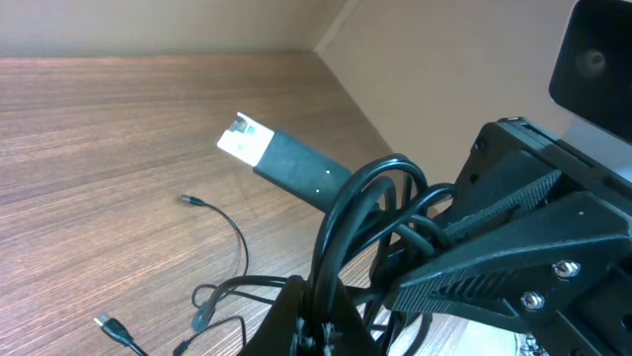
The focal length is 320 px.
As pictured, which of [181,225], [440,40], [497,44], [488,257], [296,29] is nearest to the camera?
[488,257]

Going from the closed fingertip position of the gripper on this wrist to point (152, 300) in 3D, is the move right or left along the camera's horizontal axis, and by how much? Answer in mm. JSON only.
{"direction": "left", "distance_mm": 206}

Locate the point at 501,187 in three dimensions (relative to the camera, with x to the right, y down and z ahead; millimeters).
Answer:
(72, 3, 124)

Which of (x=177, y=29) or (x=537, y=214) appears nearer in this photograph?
(x=537, y=214)

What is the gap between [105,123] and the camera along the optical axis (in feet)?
1.608

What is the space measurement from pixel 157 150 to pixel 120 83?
0.472 feet

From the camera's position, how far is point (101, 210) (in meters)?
0.423

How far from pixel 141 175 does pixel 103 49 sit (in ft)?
0.851

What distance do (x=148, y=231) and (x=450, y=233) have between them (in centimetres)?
43.2

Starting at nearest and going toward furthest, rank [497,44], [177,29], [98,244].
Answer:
1. [98,244]
2. [177,29]
3. [497,44]

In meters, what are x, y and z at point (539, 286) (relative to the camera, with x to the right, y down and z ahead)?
(0.087, 0.042, 0.123)

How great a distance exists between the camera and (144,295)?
0.399 metres

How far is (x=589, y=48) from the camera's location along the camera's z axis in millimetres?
108

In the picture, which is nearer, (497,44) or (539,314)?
(539,314)

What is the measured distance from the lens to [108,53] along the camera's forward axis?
56.5 centimetres

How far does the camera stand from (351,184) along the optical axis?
0.304 feet

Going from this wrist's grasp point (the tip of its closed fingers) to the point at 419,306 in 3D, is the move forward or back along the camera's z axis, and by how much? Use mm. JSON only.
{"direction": "forward", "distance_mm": 23}

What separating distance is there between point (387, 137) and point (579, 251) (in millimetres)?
806

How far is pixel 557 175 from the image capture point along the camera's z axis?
0.120m

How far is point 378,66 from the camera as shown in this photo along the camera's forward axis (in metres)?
0.842

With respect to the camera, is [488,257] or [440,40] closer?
[488,257]

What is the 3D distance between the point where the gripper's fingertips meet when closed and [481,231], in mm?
68

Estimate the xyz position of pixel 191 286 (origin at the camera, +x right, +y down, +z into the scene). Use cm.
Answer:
(-17.1, 14.6, 43.3)

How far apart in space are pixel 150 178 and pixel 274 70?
434 mm

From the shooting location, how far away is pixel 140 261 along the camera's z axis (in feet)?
1.367

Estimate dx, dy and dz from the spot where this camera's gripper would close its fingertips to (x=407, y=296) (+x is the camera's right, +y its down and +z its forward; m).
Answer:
(0.033, 0.007, 0.016)

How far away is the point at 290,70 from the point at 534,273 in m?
0.792
